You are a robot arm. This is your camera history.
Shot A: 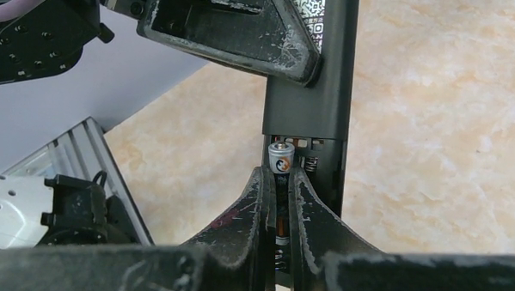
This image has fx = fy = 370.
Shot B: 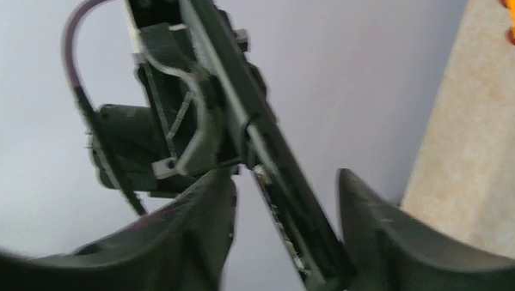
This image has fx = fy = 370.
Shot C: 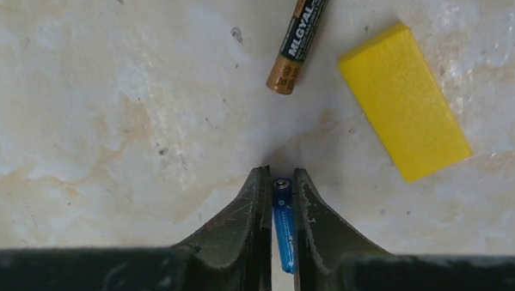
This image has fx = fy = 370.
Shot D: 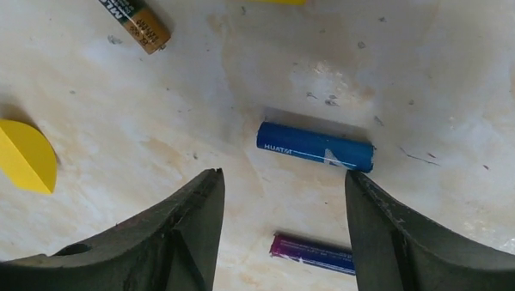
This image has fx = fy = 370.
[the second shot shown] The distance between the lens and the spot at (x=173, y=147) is 22.2 cm.
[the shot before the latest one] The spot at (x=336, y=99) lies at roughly 13.3 cm from the camera.
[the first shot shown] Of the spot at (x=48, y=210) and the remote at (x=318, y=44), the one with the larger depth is the spot at (x=48, y=210).
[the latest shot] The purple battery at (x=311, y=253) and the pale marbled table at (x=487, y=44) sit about 12.7 cm from each other.
